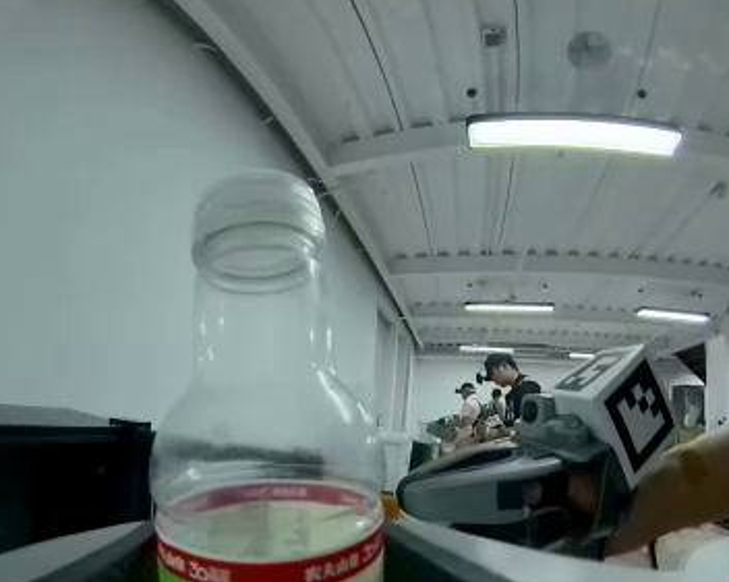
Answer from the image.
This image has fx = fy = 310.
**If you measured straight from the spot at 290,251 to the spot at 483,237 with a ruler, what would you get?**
3.63 meters

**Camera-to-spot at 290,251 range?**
0.10 meters

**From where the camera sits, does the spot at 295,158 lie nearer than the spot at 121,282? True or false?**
false

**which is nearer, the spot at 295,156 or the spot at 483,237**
the spot at 295,156

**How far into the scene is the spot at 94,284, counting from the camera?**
0.72 meters

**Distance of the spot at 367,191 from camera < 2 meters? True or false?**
false

